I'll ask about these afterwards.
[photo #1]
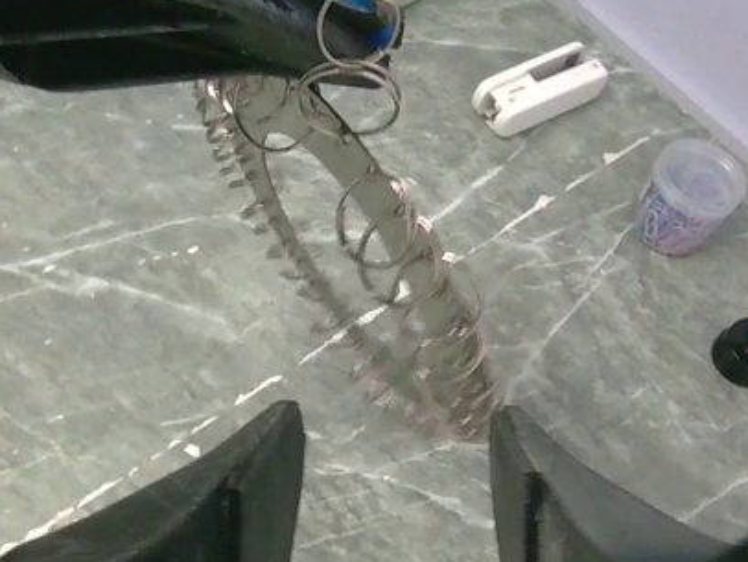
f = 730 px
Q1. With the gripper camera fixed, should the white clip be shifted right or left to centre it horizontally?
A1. left

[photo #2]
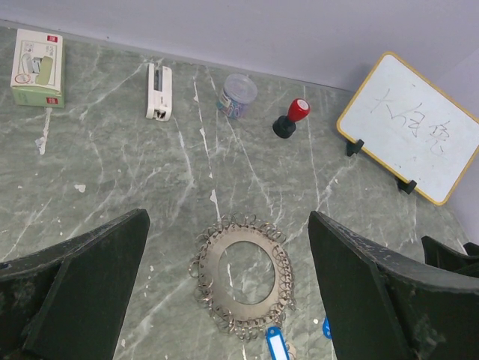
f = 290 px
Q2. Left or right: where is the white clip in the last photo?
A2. left

